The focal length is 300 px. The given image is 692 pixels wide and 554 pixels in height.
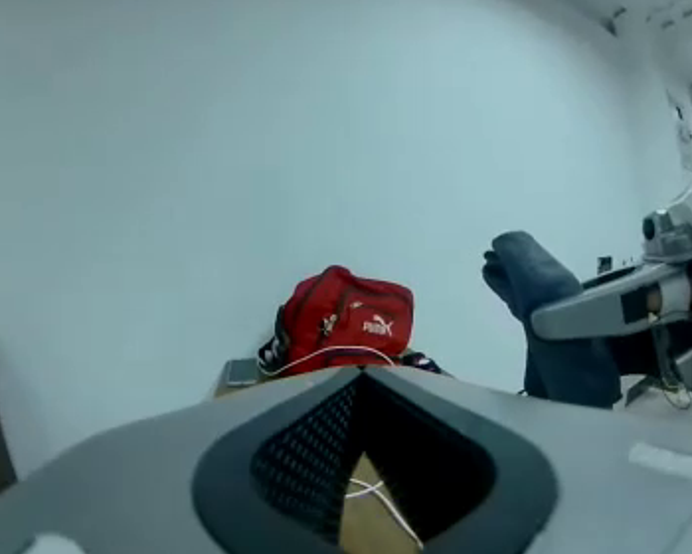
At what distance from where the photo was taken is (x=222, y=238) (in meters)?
0.860

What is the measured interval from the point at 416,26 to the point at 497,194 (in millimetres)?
803

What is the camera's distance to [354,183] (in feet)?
3.120

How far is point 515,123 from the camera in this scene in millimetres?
1125

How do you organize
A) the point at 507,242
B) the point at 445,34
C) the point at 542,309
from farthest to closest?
the point at 445,34 > the point at 507,242 > the point at 542,309

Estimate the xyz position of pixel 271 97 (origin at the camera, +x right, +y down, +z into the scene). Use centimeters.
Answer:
(-25.0, -58.3, 85.6)

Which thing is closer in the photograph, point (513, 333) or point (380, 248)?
point (380, 248)

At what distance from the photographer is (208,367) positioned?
878 mm

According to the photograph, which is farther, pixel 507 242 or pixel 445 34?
pixel 445 34

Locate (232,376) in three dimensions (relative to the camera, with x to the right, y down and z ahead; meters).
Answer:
(-0.296, 0.268, 0.761)

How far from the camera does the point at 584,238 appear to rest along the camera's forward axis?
4.219ft

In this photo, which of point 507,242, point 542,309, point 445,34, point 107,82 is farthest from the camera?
point 445,34

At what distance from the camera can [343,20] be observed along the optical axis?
88.8cm

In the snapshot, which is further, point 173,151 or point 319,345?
point 173,151

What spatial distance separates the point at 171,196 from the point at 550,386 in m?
0.971

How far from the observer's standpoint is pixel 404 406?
0.091m

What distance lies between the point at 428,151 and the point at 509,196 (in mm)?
423

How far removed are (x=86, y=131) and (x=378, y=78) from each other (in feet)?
3.414

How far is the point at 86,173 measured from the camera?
728 millimetres

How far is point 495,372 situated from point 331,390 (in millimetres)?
1287

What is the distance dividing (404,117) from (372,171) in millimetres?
255

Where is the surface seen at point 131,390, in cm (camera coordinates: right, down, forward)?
(-66.5, 37.7, 82.0)

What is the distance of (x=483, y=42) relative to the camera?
1064 millimetres
